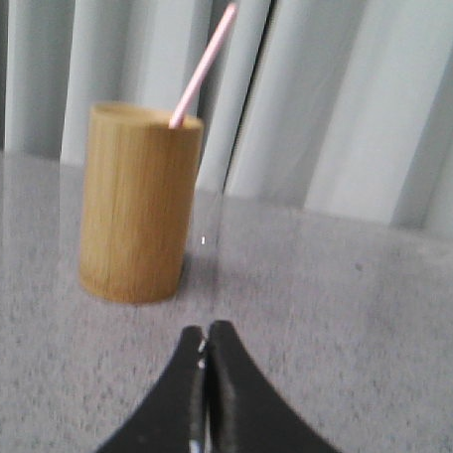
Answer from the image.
Does the tan bamboo cup appear somewhere other than left of the photo's centre? Answer: No.
If we cropped this photo down to only its right half, would the tan bamboo cup still be in it? Answer: No.
